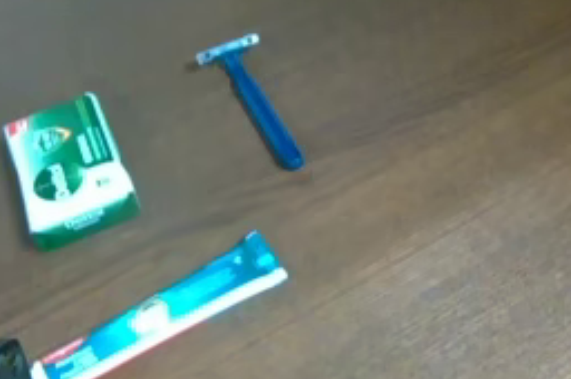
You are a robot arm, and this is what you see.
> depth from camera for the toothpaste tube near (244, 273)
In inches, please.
around 15.1 in
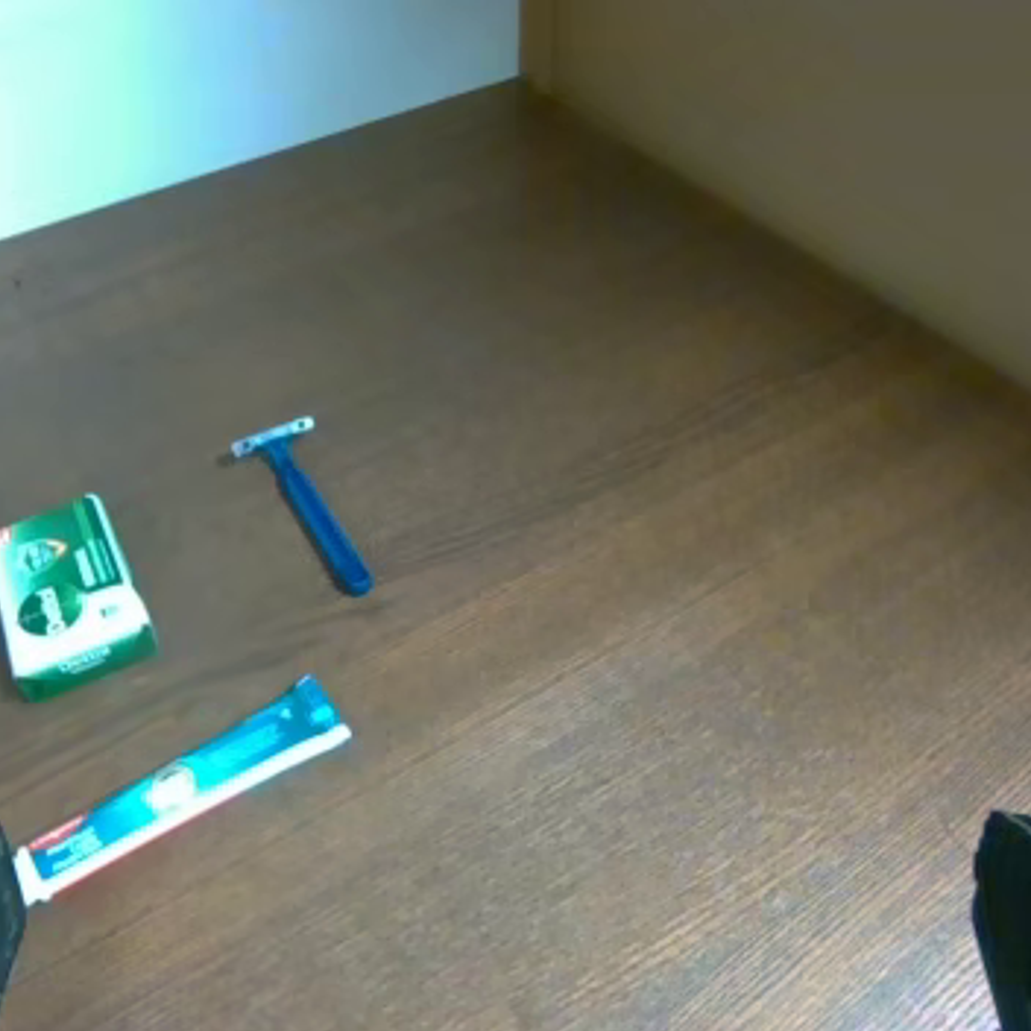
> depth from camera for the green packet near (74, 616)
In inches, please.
around 15.8 in
